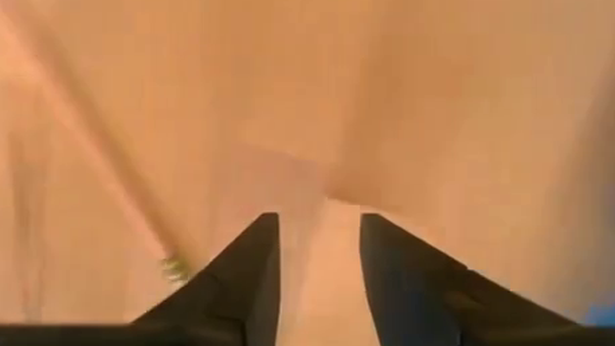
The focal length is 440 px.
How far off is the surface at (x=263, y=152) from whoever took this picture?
181 millimetres.
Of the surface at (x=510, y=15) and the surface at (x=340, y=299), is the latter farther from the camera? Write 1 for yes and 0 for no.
1
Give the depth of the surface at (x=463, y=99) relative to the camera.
173 millimetres.
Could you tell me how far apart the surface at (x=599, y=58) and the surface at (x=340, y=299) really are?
142 millimetres.
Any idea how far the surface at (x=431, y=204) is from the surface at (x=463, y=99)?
45 millimetres.
